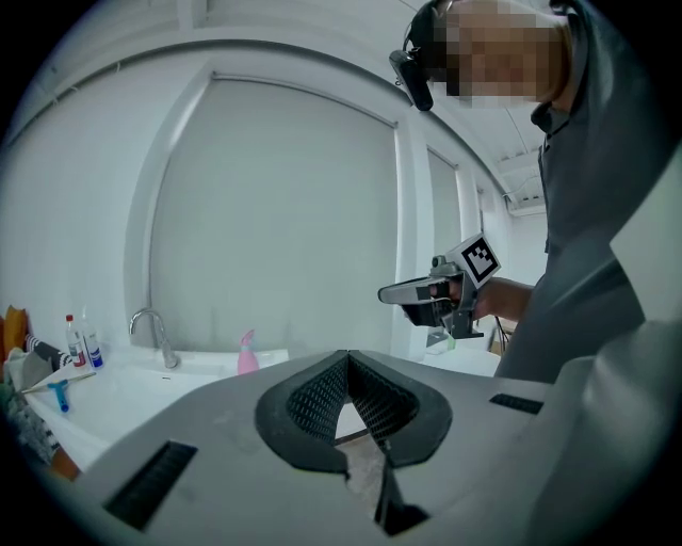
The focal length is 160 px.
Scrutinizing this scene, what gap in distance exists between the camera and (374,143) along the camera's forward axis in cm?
107.4

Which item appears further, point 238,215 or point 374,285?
point 374,285

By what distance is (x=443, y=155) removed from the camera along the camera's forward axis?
1423 mm

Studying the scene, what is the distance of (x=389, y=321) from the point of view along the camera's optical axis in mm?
1171

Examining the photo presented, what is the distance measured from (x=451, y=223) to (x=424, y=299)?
1.736 meters

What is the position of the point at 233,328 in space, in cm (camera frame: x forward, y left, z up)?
(74.0, 58.2, -30.2)

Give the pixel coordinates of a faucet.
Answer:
[168, 356]

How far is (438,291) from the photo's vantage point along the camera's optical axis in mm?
223

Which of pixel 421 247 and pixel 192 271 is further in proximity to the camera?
pixel 421 247

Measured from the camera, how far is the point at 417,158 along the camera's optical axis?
3.418ft

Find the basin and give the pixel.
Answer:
(136,397)

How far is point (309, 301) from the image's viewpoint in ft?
2.994

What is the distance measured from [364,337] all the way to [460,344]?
116.7 cm

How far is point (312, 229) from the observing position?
908mm

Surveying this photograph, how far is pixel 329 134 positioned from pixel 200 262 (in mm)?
1141

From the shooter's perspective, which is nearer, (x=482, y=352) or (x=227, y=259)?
(x=227, y=259)

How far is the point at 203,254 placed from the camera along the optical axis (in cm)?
66.7

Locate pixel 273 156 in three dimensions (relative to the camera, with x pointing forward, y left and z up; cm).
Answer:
(78.3, 40.8, 68.7)

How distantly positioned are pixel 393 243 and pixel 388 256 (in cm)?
11.2
